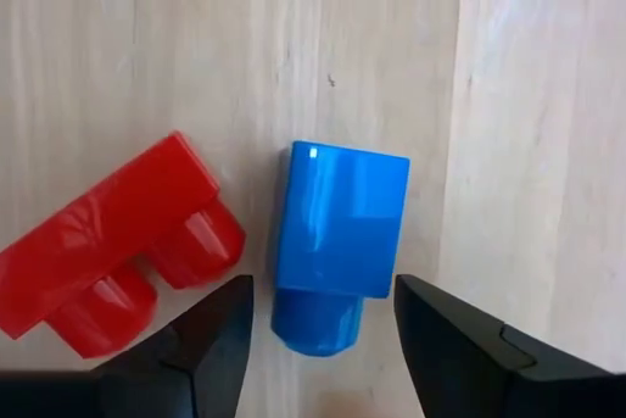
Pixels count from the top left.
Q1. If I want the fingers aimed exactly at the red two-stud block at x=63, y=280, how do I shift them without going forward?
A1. 0.065 metres to the left, 0.009 metres up.

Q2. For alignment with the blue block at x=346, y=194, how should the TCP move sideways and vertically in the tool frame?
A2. 0.004 metres to the right, 0.027 metres up.

